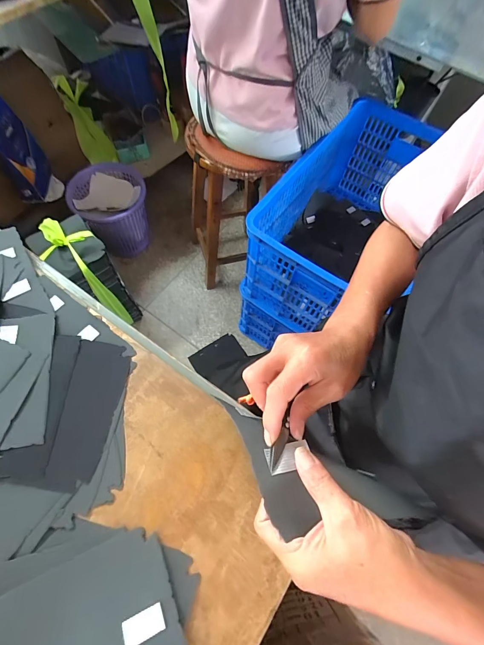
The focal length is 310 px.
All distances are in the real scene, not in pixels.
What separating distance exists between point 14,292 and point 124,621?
0.399 meters

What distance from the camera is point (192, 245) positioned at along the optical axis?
4.578ft

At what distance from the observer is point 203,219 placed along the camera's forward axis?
1308 millimetres

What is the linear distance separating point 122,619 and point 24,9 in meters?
1.330

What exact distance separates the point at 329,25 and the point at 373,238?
0.451 metres

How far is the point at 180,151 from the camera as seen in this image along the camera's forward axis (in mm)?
1370

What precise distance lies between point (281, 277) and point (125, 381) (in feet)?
1.613

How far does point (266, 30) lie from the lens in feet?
1.759

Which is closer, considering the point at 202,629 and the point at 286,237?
the point at 202,629

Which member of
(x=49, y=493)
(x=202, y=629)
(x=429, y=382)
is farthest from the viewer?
(x=49, y=493)

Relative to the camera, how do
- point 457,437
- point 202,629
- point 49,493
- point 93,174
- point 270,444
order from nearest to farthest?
1. point 457,437
2. point 270,444
3. point 202,629
4. point 49,493
5. point 93,174

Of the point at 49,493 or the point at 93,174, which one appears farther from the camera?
the point at 93,174

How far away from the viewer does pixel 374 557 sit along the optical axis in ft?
0.592

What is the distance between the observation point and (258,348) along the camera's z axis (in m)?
1.261

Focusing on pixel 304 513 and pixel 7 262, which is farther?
pixel 7 262

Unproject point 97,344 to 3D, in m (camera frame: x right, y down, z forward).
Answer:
(-0.188, 0.028, 0.404)

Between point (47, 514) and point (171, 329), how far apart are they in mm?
980

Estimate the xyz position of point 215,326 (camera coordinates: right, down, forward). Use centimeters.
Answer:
(-10.8, 1.9, 128.5)

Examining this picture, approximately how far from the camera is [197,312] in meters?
1.294

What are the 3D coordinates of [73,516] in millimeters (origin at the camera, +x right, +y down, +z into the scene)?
(-176, 203, 324)

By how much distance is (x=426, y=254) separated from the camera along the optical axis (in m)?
0.245

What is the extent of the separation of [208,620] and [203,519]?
0.274ft

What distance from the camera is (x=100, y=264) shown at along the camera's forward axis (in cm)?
91.5
